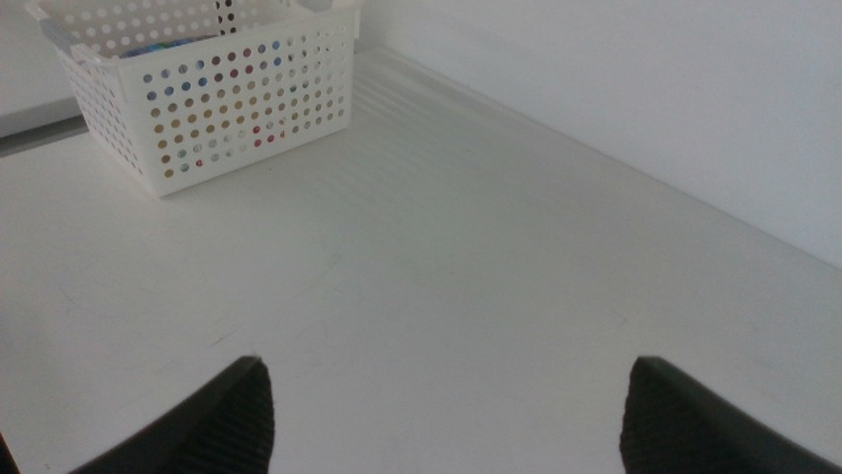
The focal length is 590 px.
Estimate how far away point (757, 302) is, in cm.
51.2
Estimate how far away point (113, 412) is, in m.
0.402
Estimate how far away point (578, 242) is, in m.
0.563
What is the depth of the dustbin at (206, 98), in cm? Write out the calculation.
True size ~ 27.6 cm
Opposite edges: (76, 98), (351, 98)
Size in pixels = 351 - 76 = 275 px
Depth = focal length * true size / size in pixels = 590 * 27.6 / 275 = 59.2 cm
